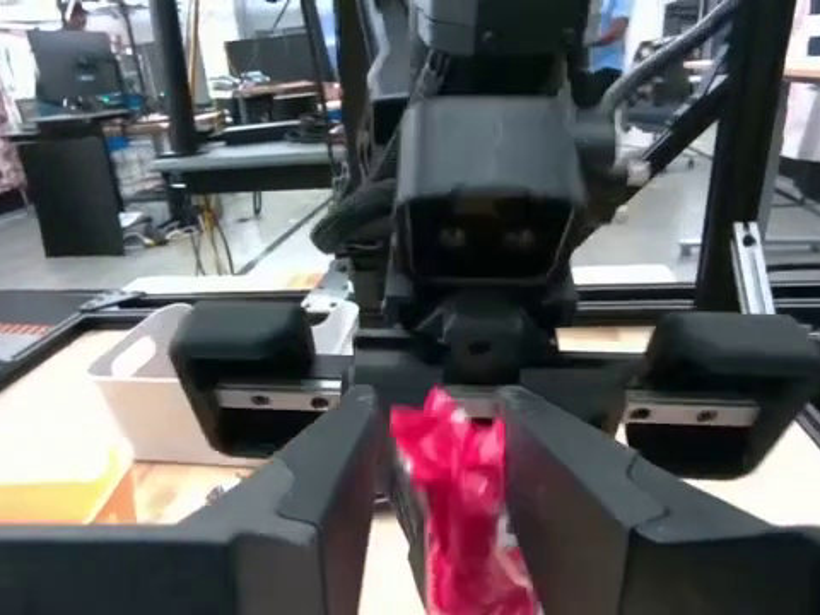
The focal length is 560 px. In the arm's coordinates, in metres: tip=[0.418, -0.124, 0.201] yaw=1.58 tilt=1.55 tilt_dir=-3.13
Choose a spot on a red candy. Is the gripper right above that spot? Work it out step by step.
Red candy: pixel (455, 496)
Where the gripper would land: (438, 430)
Gap right in the picture ≈ 0.002 m
Gap up in the picture ≈ -0.011 m
Picture right, in the arm's axes = (cos(yaw), sin(yaw)) = (cos(1.58), sin(1.58)) = (-0.009, 1.000)
Picture up, in the arm's axes = (-sin(yaw), cos(yaw)) = (-1.000, -0.009)
Move = gap right × picture right + gap up × picture up = 0.002 × (-0.009, 1.000) + (-0.011) × (-1.000, -0.009) = (0.011, 0.002) m
New position = tip + move = (0.418, -0.124) + (0.011, 0.002) = (0.429, -0.122) m
Length of the move = √(0.011² + 0.002²) = 0.011 m
Lined up (within 0.02 m)? 0.011 < 0.02, so yes
